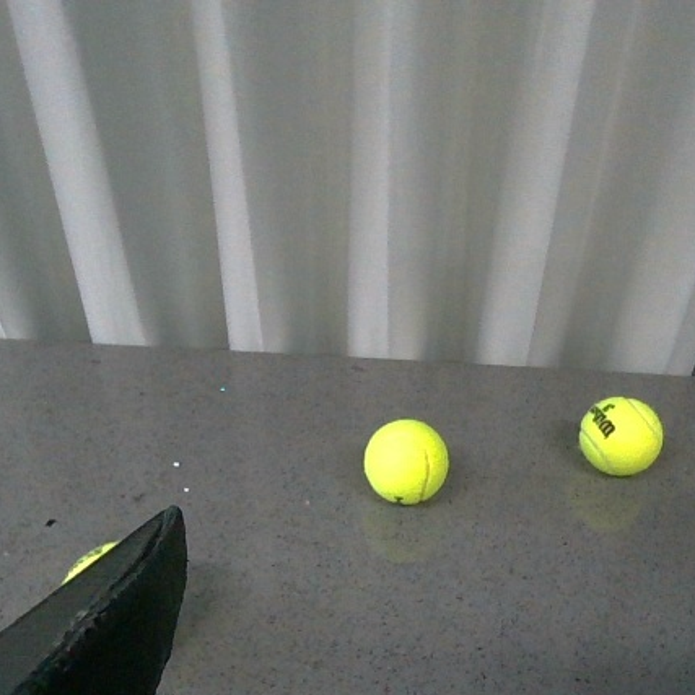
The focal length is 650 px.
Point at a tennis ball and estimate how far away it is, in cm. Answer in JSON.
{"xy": [620, 430], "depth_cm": 54.0}
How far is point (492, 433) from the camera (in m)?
0.62
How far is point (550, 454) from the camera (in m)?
0.60
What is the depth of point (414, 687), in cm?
38.6
